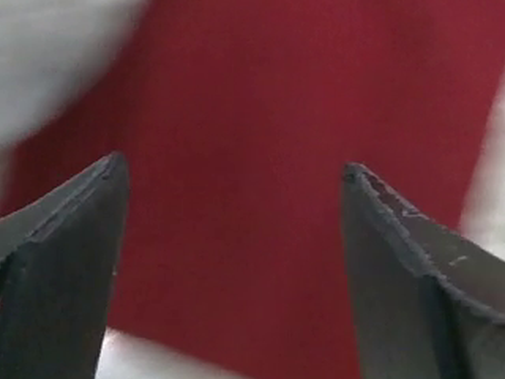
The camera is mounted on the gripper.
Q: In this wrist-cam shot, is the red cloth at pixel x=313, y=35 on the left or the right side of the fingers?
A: Right
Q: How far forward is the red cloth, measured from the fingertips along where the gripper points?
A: Approx. 5.6 inches
